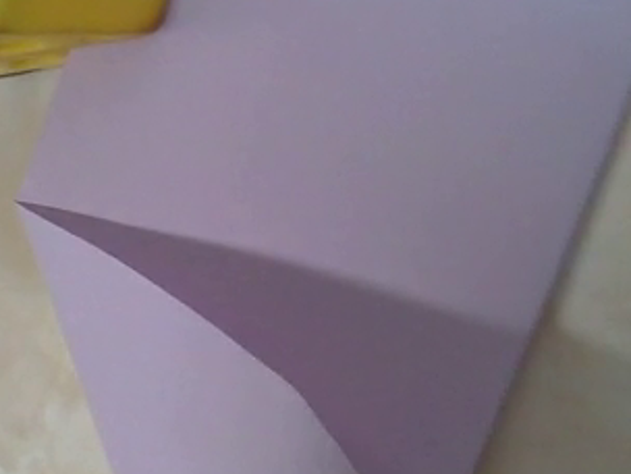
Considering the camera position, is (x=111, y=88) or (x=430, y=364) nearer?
(x=430, y=364)

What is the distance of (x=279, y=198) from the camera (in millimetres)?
163

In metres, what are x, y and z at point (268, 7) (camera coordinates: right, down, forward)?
(-0.010, -0.046, 0.168)

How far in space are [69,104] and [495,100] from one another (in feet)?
0.295

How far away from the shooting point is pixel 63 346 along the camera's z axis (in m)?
0.195

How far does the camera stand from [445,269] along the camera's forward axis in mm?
152

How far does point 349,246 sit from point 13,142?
10.9 cm

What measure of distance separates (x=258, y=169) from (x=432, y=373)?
52 mm

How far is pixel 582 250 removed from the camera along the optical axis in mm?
142

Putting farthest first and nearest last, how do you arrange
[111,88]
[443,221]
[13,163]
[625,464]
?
[13,163] > [111,88] > [443,221] > [625,464]

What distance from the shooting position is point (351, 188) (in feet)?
0.525

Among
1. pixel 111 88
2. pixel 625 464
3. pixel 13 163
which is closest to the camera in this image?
pixel 625 464

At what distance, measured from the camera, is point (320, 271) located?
0.525ft

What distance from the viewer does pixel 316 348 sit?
0.158m

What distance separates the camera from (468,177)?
153mm

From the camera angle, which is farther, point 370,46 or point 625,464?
point 370,46

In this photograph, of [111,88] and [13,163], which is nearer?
[111,88]

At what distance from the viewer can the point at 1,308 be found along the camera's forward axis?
20.8 cm

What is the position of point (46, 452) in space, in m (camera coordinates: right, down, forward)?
(-0.066, 0.052, 0.192)

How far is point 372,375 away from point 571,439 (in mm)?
37

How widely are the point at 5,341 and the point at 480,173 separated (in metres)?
0.128

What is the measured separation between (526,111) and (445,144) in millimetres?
15

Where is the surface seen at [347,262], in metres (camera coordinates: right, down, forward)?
(0.006, 0.005, 0.159)
